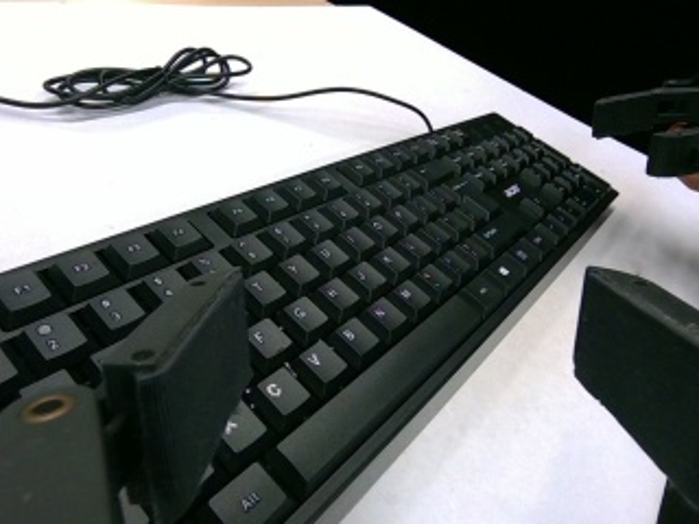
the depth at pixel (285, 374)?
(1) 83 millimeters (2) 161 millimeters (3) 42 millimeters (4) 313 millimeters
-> (2) 161 millimeters
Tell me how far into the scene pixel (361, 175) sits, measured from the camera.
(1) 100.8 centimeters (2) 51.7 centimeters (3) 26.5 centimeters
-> (3) 26.5 centimeters
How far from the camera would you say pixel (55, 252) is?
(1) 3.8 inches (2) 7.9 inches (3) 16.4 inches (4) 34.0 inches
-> (2) 7.9 inches
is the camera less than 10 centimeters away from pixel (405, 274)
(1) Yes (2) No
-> (2) No
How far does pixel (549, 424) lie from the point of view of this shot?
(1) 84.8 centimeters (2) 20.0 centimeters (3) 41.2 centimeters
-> (2) 20.0 centimeters
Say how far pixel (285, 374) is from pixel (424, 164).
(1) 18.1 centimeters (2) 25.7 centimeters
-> (1) 18.1 centimeters
